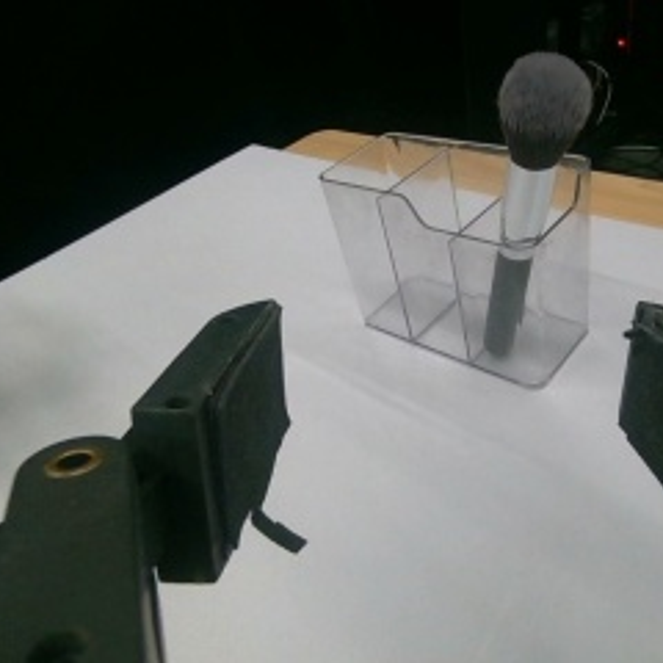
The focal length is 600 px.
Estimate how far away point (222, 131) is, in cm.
129.4
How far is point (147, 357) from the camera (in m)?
0.39
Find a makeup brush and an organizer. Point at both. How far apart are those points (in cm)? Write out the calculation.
Makeup brush: pixel (545, 92), depth ≈ 19.7 cm
Organizer: pixel (415, 186), depth ≈ 31.3 cm
Difference across the image ≈ 4.1 cm
Depth difference = 31.3 - 19.7 = 11.6 cm
Total distance = sqrt(difference across the image^2 + depth difference^2) = sqrt(4.1^2 + 11.6^2) = 12.3 cm
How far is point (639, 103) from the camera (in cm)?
179.8
